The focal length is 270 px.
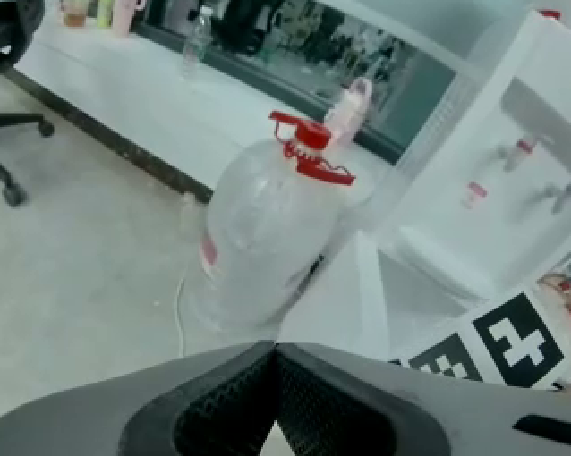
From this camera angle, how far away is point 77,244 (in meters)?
0.634

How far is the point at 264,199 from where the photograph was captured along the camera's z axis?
424 mm

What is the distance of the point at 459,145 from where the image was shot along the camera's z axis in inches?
13.62

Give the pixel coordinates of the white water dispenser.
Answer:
(532,138)

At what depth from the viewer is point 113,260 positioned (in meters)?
0.657

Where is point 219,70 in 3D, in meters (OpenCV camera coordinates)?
(-0.259, -0.629, 0.958)

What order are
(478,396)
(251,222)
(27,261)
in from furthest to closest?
(27,261), (251,222), (478,396)

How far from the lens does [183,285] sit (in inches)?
27.58

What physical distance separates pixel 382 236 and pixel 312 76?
81.8cm

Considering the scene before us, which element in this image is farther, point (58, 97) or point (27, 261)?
point (58, 97)

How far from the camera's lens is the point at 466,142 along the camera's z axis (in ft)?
1.114

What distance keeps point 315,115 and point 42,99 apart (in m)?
1.310

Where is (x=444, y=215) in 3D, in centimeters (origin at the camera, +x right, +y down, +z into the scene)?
(27.2, -1.9, 42.9)

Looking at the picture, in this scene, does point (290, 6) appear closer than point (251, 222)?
No

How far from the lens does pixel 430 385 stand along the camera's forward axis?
0.247ft

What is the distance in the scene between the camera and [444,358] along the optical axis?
14.9cm

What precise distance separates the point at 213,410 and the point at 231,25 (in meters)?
1.308

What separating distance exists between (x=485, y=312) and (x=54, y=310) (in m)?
0.756

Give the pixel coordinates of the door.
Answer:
[358,294]
